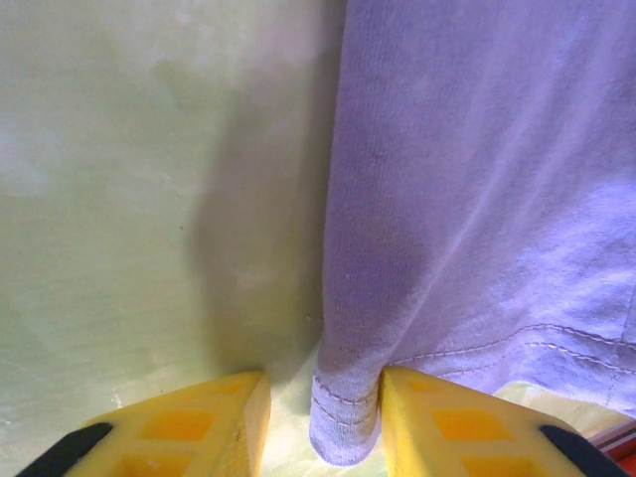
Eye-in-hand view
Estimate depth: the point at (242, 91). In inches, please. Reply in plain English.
The range from the camera to the point at (242, 91) is 2.4 in.
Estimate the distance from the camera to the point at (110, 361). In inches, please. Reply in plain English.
Measured from the camera, the point at (110, 361) is 2.8 in away.
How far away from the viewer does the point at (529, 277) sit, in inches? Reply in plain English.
The distance between the lens and the point at (529, 277) is 4.2 in.
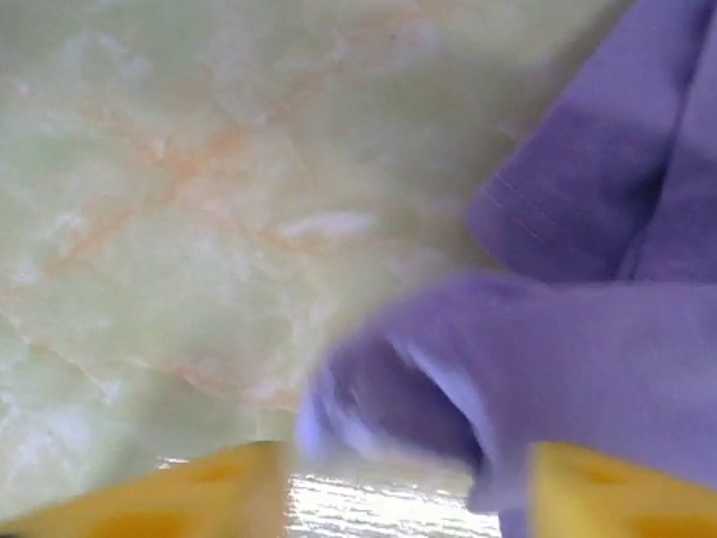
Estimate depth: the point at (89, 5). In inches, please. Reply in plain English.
The range from the camera to the point at (89, 5) is 7.7 in.
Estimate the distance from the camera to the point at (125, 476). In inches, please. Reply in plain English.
Measured from the camera, the point at (125, 476) is 8.4 in away.
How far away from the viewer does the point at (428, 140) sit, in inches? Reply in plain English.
The distance between the lens and the point at (428, 140) is 7.8 in.
